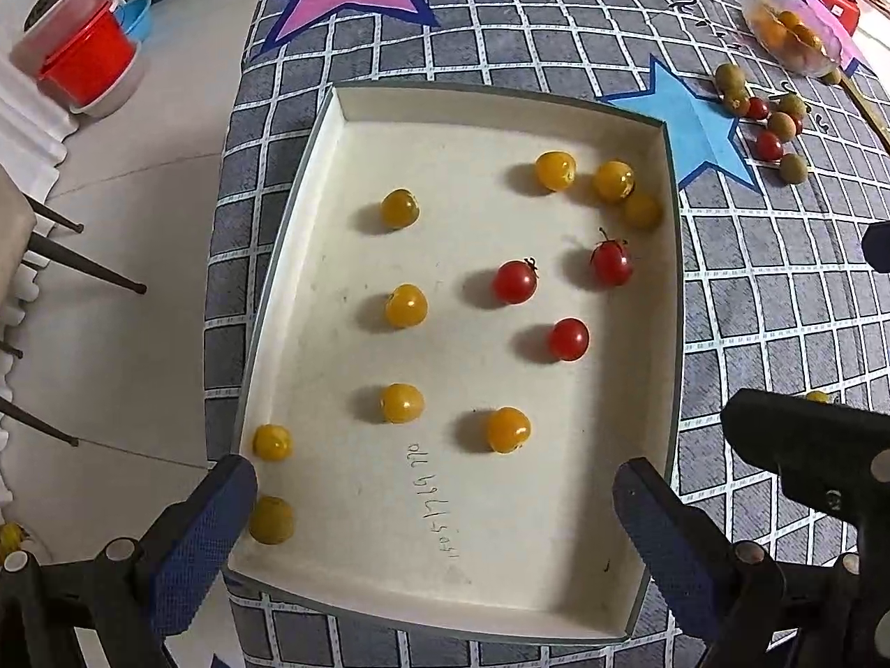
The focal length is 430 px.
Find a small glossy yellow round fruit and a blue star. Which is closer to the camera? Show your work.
Small glossy yellow round fruit: at (407, 307), depth ≈ 21.4 cm
Blue star: at (701, 130), depth ≈ 24.7 cm
Compare the depths: 21.4 < 24.7
Closer: small glossy yellow round fruit
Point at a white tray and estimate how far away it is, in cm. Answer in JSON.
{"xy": [539, 559], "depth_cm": 20.1}
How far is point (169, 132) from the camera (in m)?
0.978
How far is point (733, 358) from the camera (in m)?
0.214
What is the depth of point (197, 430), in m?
0.800
